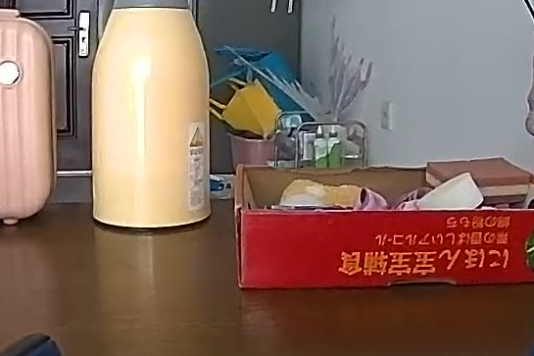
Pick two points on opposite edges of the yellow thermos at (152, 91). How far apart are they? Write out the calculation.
Real size ≈ 13.1 cm
Endpoints: (91, 91), (207, 91)
Size in pixels = 207 − 91 = 116 px
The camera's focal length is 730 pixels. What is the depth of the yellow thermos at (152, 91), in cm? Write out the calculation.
Distance = focal length × real size ÷ size in pixels = 730 × 13.1 ÷ 116 = 82.4 cm
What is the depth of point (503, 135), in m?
1.574
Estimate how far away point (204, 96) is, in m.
0.828
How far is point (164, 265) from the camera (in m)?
0.675
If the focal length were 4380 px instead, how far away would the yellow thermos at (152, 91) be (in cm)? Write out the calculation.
Distance = focal length × real size ÷ size in pixels = 4380 × 13.1 ÷ 116 = 494.6 cm
